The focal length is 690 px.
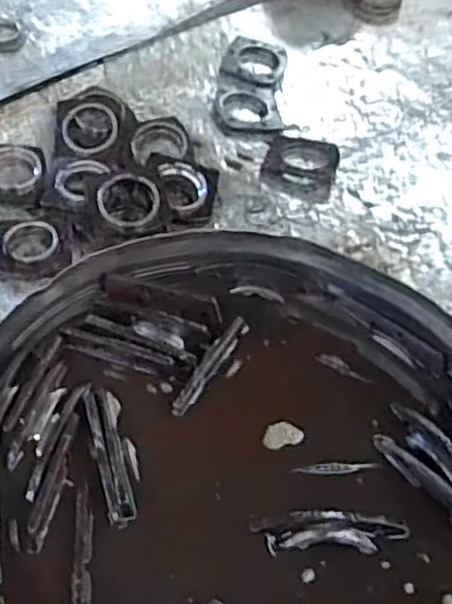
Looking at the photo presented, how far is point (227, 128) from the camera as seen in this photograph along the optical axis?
1.619 meters

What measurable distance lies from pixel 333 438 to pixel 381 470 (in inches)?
5.57

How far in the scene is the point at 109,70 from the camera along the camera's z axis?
5.384 ft

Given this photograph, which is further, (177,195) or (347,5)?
(347,5)

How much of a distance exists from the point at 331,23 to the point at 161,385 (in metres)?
1.592

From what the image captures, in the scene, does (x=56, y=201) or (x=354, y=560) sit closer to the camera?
(x=354, y=560)

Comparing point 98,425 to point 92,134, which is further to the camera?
point 92,134

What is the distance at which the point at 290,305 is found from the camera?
89.2 cm

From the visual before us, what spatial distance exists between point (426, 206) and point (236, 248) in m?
0.821

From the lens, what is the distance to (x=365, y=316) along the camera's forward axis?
2.813 feet

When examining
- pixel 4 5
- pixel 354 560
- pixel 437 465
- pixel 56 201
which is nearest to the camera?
pixel 354 560

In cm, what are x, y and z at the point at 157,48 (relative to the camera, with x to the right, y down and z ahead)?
(-17.5, -64.5, 173.3)

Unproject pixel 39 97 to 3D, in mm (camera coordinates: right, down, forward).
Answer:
(-432, -477, 1542)

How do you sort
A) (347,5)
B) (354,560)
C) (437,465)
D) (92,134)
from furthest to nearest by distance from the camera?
(347,5) > (92,134) > (437,465) > (354,560)

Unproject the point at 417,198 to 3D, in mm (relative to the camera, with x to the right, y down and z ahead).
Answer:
(399, -225, 1576)

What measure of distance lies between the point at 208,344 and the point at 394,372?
0.222 metres

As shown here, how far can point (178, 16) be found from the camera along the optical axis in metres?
1.954

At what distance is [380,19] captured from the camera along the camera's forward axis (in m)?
2.060

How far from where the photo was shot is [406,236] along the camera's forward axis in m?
1.485

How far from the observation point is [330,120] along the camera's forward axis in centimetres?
171.9

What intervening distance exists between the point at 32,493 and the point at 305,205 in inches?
38.14

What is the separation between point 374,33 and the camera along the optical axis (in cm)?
204.6

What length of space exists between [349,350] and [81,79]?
3.442 ft
